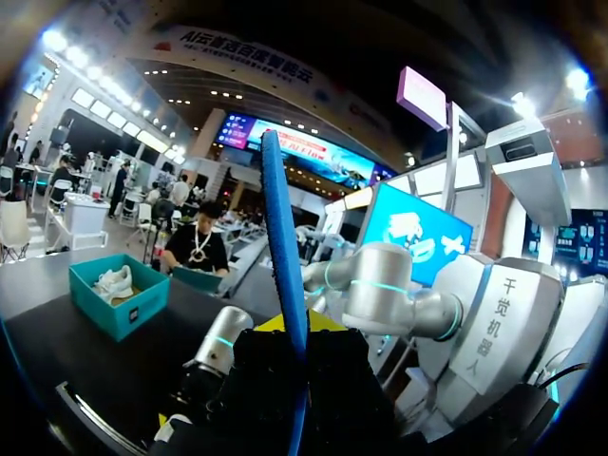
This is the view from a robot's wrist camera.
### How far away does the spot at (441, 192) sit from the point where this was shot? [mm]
It's about 2798 millimeters away.

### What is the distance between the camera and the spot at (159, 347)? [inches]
The depth is 18.0 inches.

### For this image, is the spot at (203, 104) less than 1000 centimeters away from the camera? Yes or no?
Yes

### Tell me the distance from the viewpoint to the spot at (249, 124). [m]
Roughly 6.575 meters.

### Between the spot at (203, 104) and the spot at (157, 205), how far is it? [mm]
Roughly 6284 millimeters in a straight line.

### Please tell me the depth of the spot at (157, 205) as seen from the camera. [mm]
It's roughly 2231 millimeters from the lens.

